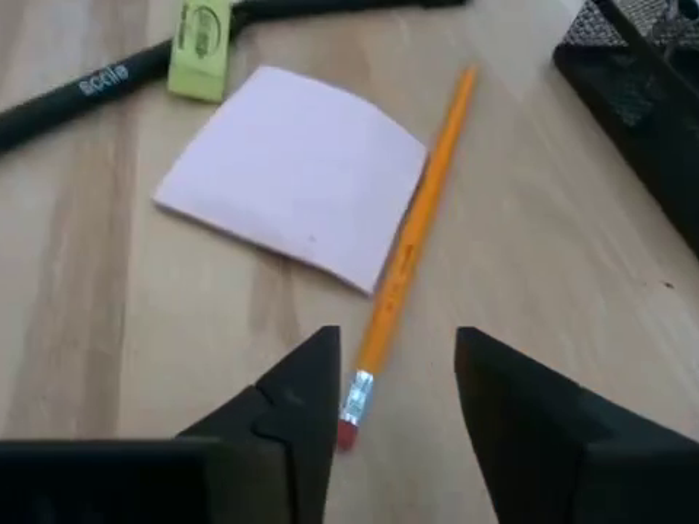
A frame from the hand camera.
Ranking the yellow-green marker @ (200, 34) and the black pen @ (22, 108) by distance from the camera, which comes out farther?
=> The yellow-green marker
camera distance: the surface at (491, 322) less than the surface at (120, 48)?
=> Yes
Is the distance from the camera to the surface at (427, 316) smaller than the distance from the camera to the surface at (654, 191)?
=> Yes
How far off is the orange pencil @ (415, 205) from whoever took this picture? [cm] Roughly is fine.
=> ~16 cm
